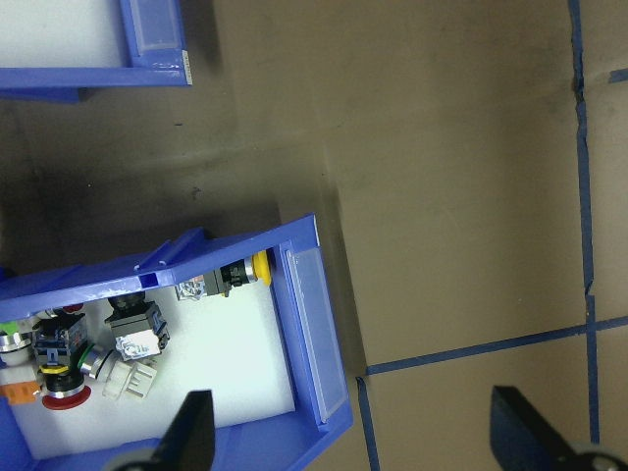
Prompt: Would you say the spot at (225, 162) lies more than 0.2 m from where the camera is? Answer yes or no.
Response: yes

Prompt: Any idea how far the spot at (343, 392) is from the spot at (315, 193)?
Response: roughly 0.178 m

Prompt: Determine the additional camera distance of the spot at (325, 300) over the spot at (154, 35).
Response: roughly 0.052 m

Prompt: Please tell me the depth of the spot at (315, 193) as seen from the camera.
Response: roughly 0.415 m

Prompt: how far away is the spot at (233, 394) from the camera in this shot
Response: roughly 0.425 m

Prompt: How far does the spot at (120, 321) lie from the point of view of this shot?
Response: roughly 0.371 m

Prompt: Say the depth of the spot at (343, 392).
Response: roughly 0.395 m

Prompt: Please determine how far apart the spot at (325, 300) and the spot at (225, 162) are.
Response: roughly 0.152 m

